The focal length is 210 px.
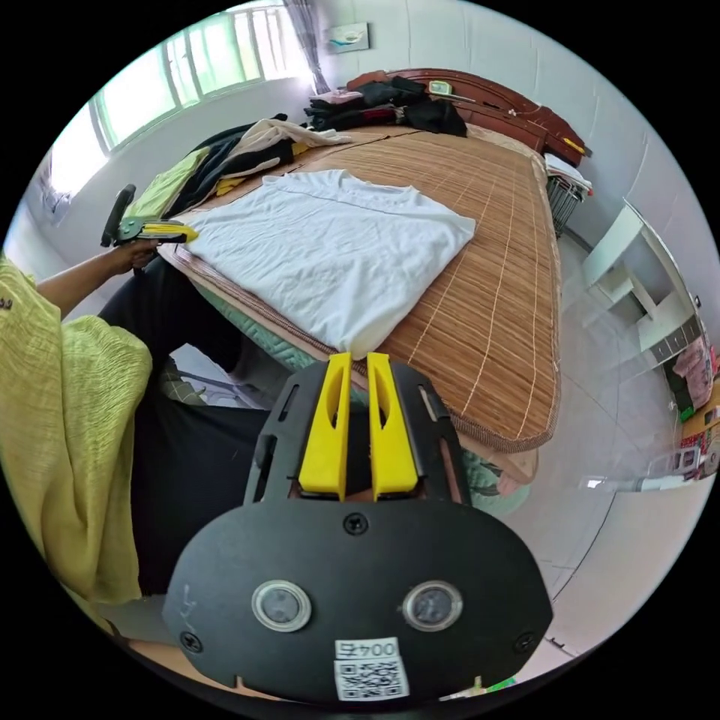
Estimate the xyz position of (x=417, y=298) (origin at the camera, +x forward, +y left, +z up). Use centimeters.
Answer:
(20.3, -5.7, 6.9)

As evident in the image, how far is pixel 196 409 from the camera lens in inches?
8.04

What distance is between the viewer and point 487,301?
23.5 cm

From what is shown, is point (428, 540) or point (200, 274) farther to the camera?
point (200, 274)

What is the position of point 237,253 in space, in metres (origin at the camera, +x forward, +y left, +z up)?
(0.249, 0.183, 0.165)

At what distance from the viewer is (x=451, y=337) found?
0.20 meters

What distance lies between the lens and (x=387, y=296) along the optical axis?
19.3cm

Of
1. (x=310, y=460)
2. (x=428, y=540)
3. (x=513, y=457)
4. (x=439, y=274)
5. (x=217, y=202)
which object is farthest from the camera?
(x=217, y=202)

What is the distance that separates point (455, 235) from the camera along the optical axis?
279 mm

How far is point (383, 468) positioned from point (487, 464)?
183 mm

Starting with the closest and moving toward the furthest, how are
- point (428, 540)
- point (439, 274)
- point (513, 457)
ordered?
point (428, 540), point (513, 457), point (439, 274)

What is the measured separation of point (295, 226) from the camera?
29.3 centimetres

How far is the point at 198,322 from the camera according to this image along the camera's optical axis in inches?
17.76

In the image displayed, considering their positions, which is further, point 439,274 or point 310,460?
point 439,274

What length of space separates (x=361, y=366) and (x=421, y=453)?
131mm

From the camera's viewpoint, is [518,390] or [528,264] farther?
[528,264]

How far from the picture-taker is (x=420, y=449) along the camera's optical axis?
6.8cm

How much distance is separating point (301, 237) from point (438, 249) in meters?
0.20

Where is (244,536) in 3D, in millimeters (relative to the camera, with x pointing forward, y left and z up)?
(38, 31, -45)

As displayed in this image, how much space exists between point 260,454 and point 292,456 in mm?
12

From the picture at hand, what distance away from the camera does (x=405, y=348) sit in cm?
19.3

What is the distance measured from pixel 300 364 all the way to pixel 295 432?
167 millimetres

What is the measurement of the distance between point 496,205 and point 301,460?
606 mm
